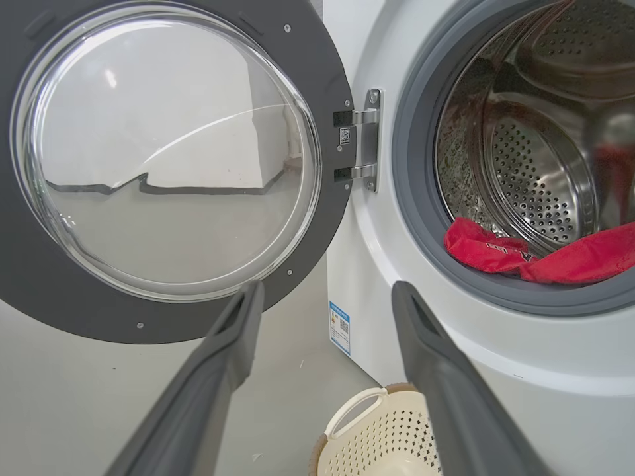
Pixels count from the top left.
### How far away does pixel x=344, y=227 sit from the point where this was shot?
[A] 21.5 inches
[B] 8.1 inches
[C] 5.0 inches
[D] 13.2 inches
[A]

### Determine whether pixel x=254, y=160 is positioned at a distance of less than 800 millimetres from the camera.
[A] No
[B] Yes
[B]

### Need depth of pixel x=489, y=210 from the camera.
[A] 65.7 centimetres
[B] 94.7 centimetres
[A]

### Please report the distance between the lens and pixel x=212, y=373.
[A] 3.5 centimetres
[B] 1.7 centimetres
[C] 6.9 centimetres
[C]

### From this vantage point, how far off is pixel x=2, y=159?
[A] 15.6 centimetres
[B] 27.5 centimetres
[B]

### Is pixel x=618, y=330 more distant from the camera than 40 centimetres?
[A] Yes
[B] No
[B]

